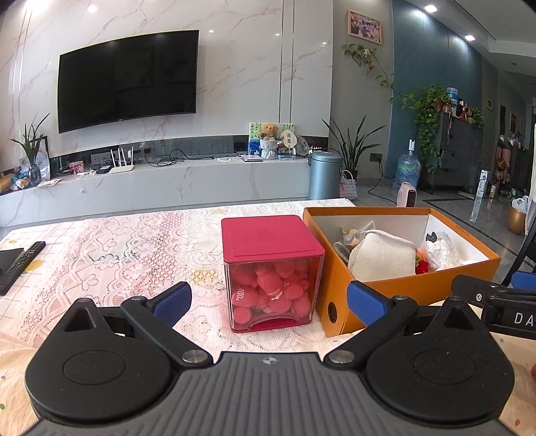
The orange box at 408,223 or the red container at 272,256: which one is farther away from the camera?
The orange box.
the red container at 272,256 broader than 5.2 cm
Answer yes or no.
Yes.
